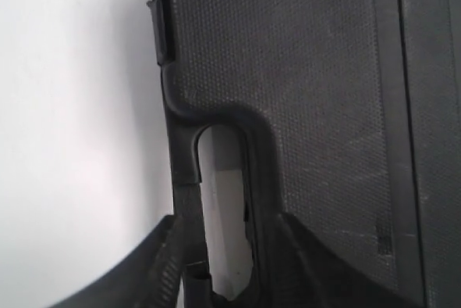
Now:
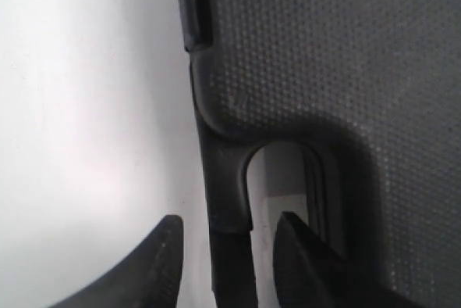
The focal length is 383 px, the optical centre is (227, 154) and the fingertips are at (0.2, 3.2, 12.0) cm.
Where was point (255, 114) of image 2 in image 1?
[201, 102]
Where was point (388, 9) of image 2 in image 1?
[278, 43]
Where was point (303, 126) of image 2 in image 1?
[230, 110]
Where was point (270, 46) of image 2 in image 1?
[209, 62]
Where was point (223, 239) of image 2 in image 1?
[181, 188]
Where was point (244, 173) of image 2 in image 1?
[196, 144]
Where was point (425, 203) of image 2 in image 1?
[304, 158]
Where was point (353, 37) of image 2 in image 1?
[258, 59]
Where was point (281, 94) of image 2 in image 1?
[216, 91]
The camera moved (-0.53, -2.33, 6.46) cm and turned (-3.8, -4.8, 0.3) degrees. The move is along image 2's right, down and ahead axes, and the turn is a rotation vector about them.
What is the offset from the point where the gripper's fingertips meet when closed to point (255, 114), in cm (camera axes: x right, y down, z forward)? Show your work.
Match in image 1: (201, 102)
Lens distortion: small
Corrected for the turn = (201, 102) rotated by (3.8, 4.8, -0.3) degrees = (233, 76)
Disparity in y = 76 - 114 = -38 px
Pixels from centre = 76 - 154 = -78 px
Depth = (focal length * move down - pixels from centre * move ahead) / disparity = (383 * (-2.33) - (-78) * 6.46) / (-38) = (-892.39 - (-503.88)) / (-38) = -388.51 / (-38) = 10.2 cm
Right of the camera = (x - centre x) * depth / focal length = (255 - 227) * 10.2 / 383 = 0.7 cm
Down from the camera = (y - centre y) * depth / focal length = (114 - 154) * 10.2 / 383 = -1.1 cm
From the fingertips = (right, down, depth) - fingertips = (0.7, -1.1, 10.2) - (0.2, 3.2, 12.0) = (0.5, -4.3, -1.8) cm
Would the fingertips close on that exact spot? no
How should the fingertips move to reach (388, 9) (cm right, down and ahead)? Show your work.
Match in image 1: (278, 43)
Lens distortion: small
Corrected for the turn = (278, 43) rotated by (3.8, 4.8, -0.3) degrees = (312, 13)
Disparity in x = 312 - 388 = -76 px
Pixels from centre = 312 - 227 = 85 px
Depth = (focal length * move right - pixels from centre * move ahead) / disparity = (383 * (-0.53) - 85 * 6.46) / (-76) = (-202.99 - 549.1) / (-76) = -752.09 / (-76) = 9.9 cm
Right of the camera = (x - centre x) * depth / focal length = (388 - 227) * 9.9 / 383 = 4.2 cm
Down from the camera = (y - centre y) * depth / focal length = (9 - 154) * 9.9 / 383 = -3.7 cm
From the fingertips = (right, down, depth) - fingertips = (4.2, -3.7, 9.9) - (0.2, 3.2, 12.0) = (4.0, -6.9, -2.1) cm
Would the fingertips close on that exact spot? no
